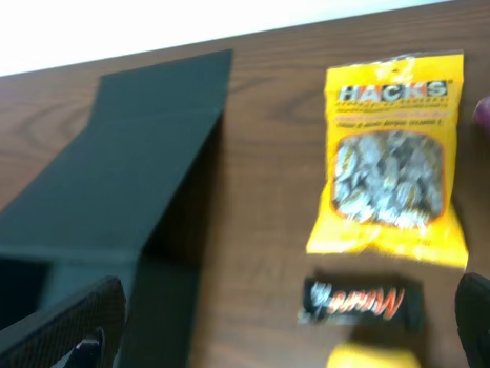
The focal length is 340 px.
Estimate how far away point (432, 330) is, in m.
0.232
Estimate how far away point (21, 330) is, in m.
0.065
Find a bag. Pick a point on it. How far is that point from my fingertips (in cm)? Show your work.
Where the fingertips would meet: at (285, 302), depth ≈ 9.5 cm
Bag: at (392, 98), depth ≈ 27.9 cm
Ahead = object depth − fingertip depth = 27.9 − 9.5 = 18.4 cm
Right of the fingertips ≈ 8.8 cm
Down from the fingertips ≈ -10.0 cm
Distance = √(ahead² + right² + down²) = √(18.4² + 8.8² + (-10.0)²) = 22.7 cm
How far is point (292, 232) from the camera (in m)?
0.290
